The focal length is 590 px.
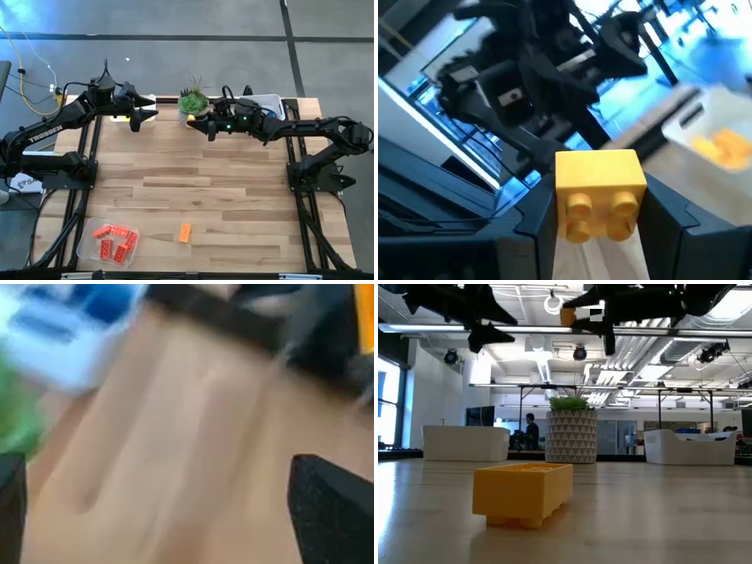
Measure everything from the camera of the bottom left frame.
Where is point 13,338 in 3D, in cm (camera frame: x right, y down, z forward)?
(-15.7, -7.7, 51.1)

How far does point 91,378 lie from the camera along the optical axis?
0.538 m

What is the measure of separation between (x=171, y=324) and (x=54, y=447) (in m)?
0.261

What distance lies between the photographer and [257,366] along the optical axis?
692 mm

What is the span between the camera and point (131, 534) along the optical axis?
1.486ft

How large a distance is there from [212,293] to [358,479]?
0.671 m

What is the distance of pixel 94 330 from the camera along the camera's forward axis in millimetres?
492

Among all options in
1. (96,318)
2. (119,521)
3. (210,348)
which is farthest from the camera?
(210,348)

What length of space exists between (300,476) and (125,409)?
453mm

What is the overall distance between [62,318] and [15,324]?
0.152 ft

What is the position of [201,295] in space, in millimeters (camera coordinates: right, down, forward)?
(16, -161, 731)

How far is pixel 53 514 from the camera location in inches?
17.21

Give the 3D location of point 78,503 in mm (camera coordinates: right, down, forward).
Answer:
(-85, 61, 455)

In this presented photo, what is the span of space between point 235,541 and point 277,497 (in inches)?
2.93

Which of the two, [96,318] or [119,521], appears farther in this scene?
[96,318]

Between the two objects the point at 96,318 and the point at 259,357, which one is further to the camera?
the point at 259,357

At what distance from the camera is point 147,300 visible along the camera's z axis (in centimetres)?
71.0

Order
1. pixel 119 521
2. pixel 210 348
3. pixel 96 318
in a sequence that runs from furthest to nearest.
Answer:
pixel 210 348 > pixel 96 318 > pixel 119 521

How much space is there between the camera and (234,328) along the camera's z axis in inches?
28.10

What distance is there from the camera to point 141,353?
2.057 ft

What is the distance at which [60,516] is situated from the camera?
43.8cm
